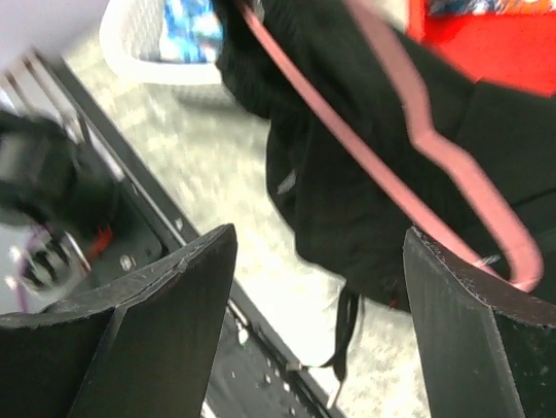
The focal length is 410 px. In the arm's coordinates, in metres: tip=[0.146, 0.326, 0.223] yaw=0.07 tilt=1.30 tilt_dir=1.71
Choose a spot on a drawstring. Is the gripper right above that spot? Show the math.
Drawstring: pixel (347, 302)
Going straight down, the gripper lands at: (380, 300)
Offset right in the picture: about -0.034 m
Offset up in the picture: about 0.005 m
Picture right, in the arm's axes = (cos(yaw), sin(yaw)) = (cos(0.07), sin(0.07)) = (0.998, 0.070)
Picture up, in the arm's axes = (-sin(yaw), cos(yaw)) = (-0.070, 0.998)
Move = offset right * picture right + offset up * picture up = -0.034 * (0.998, 0.070) + 0.005 * (-0.070, 0.998) = (-0.034, 0.003) m
Goal = tip + move = (0.146, 0.326) + (-0.034, 0.003) = (0.112, 0.329) m
Length of the move = sqrt((-0.034)^2 + 0.003^2) = 0.034 m
Lined up (within 0.02 m)? 0.034 >= 0.02, so no
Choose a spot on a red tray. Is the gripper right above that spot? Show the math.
Red tray: pixel (540, 54)
Going straight down, the gripper lands at: (380, 300)
Offset right in the picture: about 0.162 m
Offset up in the picture: about 0.235 m
Picture right, in the arm's axes = (cos(yaw), sin(yaw)) = (cos(0.07), sin(0.07)) = (0.998, 0.070)
Picture up, in the arm's axes = (-sin(yaw), cos(yaw)) = (-0.070, 0.998)
Move = offset right * picture right + offset up * picture up = 0.162 * (0.998, 0.070) + 0.235 * (-0.070, 0.998) = (0.145, 0.246) m
Goal = tip + move = (0.146, 0.326) + (0.145, 0.246) = (0.291, 0.572) m
Length of the move = sqrt(0.145^2 + 0.246^2) = 0.286 m
Lined up (within 0.02 m)? 0.286 >= 0.02, so no
